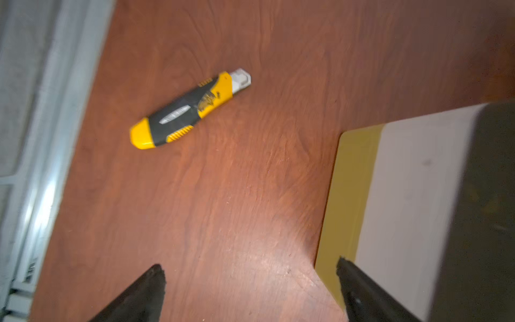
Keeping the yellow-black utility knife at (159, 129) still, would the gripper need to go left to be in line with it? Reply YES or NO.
YES
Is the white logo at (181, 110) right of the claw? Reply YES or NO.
NO
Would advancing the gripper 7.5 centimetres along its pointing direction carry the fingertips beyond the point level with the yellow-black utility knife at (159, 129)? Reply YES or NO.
NO
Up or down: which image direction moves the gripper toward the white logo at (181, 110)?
up
